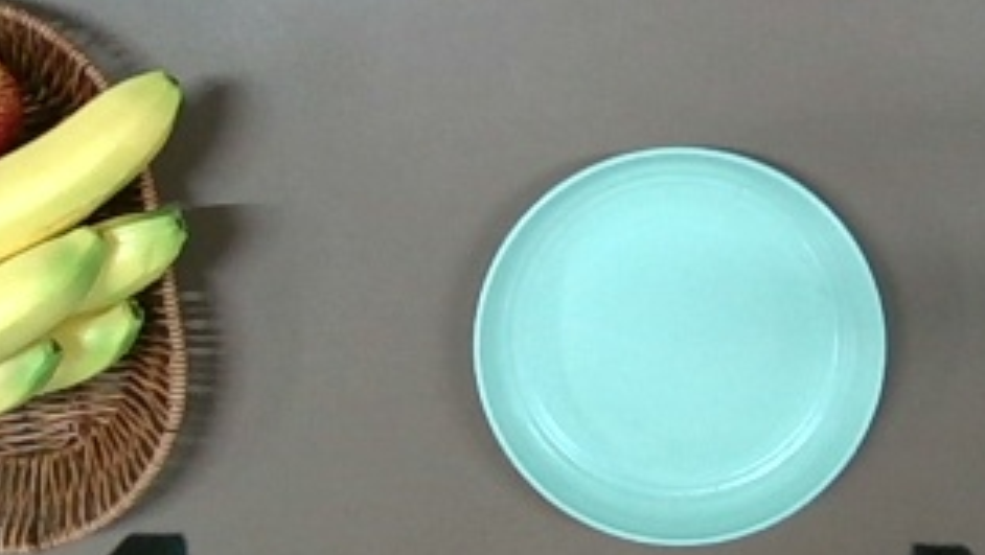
in the image, relative to the round mint-green plate at (676, 343), is the brown wicker basket at (23, 484) left or right?
=> Left.
Quick check: is the round mint-green plate at (676, 343) less than 370 mm wide?
=> Yes.
in the photo, does the round mint-green plate at (676, 343) have to go down or up to get to the brown wicker basket at (23, 484)?
=> Down.
